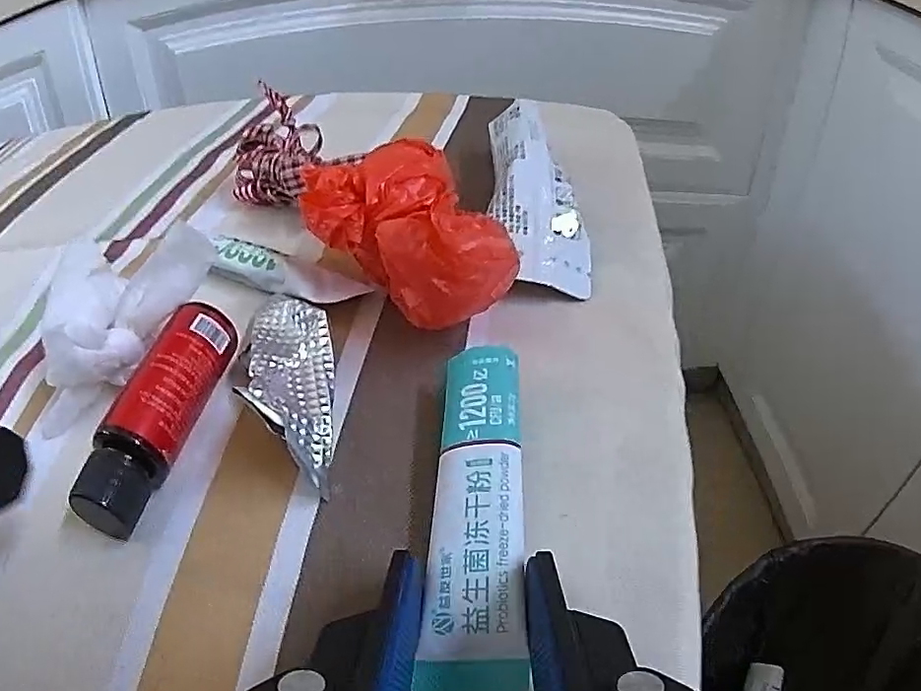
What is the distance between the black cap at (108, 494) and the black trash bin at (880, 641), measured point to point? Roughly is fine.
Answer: 448 mm
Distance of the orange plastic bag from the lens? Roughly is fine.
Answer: 172 mm
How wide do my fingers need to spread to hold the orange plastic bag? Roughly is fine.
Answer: 37 mm
